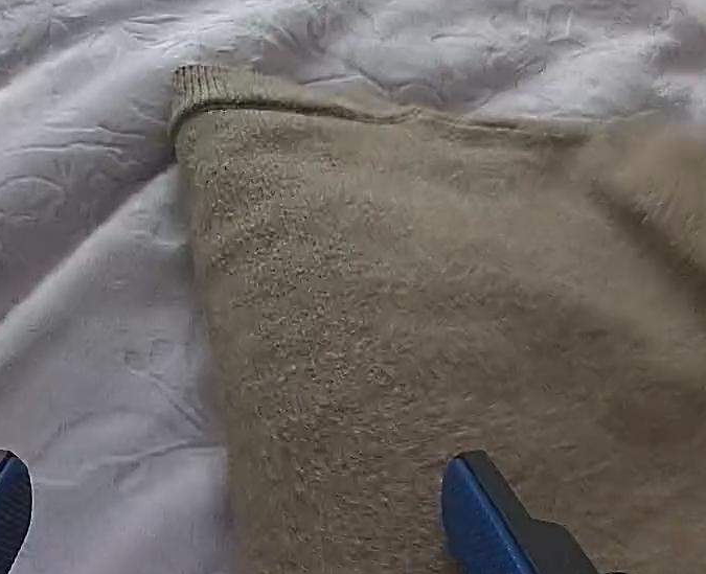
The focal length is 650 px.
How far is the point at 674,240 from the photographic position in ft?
0.686

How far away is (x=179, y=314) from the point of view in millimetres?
193

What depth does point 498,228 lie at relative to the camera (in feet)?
0.638

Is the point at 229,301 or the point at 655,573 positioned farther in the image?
the point at 229,301

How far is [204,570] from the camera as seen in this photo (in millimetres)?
150

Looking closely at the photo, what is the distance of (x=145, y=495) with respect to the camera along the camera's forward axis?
0.160 meters

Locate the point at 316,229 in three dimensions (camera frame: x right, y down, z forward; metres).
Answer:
(-0.010, -0.016, 0.178)

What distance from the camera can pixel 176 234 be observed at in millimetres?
206

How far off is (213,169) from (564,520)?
141 millimetres

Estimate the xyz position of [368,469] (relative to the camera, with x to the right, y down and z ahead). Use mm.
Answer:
(4, 40, 137)

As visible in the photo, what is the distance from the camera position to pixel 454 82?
0.950 ft

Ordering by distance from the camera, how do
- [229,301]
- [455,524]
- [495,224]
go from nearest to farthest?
1. [455,524]
2. [229,301]
3. [495,224]

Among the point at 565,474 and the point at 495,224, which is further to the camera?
the point at 495,224

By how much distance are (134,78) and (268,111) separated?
62 millimetres

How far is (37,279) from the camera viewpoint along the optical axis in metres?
0.182

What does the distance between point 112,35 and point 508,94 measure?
0.185 m

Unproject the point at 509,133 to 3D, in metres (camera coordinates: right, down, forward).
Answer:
(0.061, -0.058, 0.239)

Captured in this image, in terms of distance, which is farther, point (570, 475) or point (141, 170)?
point (141, 170)

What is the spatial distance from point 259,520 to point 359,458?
0.026 meters

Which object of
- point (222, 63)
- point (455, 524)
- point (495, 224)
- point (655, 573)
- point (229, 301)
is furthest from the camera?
point (222, 63)

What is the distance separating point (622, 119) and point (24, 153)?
0.280 metres

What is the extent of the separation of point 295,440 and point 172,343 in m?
0.063

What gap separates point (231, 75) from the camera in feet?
0.751
